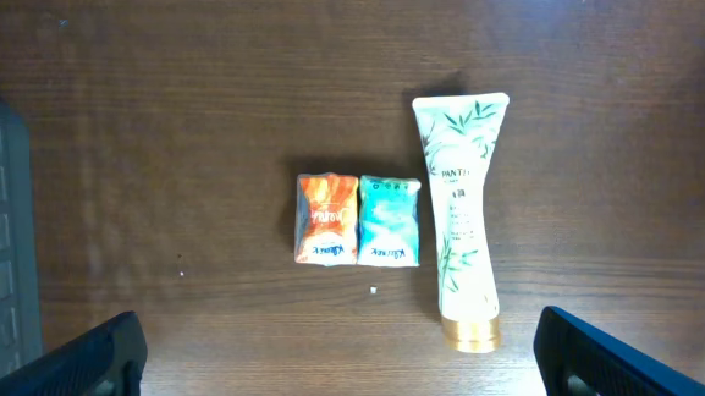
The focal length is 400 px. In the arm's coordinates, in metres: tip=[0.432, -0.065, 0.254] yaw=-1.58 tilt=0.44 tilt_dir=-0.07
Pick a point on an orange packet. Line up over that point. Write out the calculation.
Orange packet: at (326, 204)
Spot straight below the gripper: (334, 227)
Offset right in the picture ~ -0.006 m
Offset up in the picture ~ 0.018 m
Picture right, in the arm's axes = (cos(yaw), sin(yaw)) = (cos(-1.58), sin(-1.58)) = (-0.009, -1.000)
Picture up, in the arm's axes = (-sin(yaw), cos(yaw)) = (1.000, -0.009)
Move = offset right * picture right + offset up * picture up = -0.006 * (-0.009, -1.000) + 0.018 * (1.000, -0.009) = (0.018, 0.006) m
Goal = tip + move = (0.432, -0.065) + (0.018, 0.006) = (0.450, -0.059) m
Length of the move = sqrt(0.018**2 + 0.006**2) = 0.019 m
Lined up before moving (within 0.02 m)? 0.019 < 0.02, so yes
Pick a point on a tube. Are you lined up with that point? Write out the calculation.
Tube: at (460, 119)
Spot straight below the gripper: (334, 227)
Offset right in the picture ~ 0.102 m
Offset up in the picture ~ 0.089 m
Picture right, in the arm's axes = (cos(yaw), sin(yaw)) = (cos(-1.58), sin(-1.58)) = (-0.009, -1.000)
Picture up, in the arm's axes = (-sin(yaw), cos(yaw)) = (1.000, -0.009)
Move = offset right * picture right + offset up * picture up = 0.102 * (-0.009, -1.000) + 0.089 * (1.000, -0.009) = (0.088, -0.103) m
Goal = tip + move = (0.432, -0.065) + (0.088, -0.103) = (0.520, -0.168) m
Length of the move = sqrt(0.088**2 + (-0.103)**2) = 0.135 m
Lined up (within 0.02 m)? 0.135 >= 0.02, so no
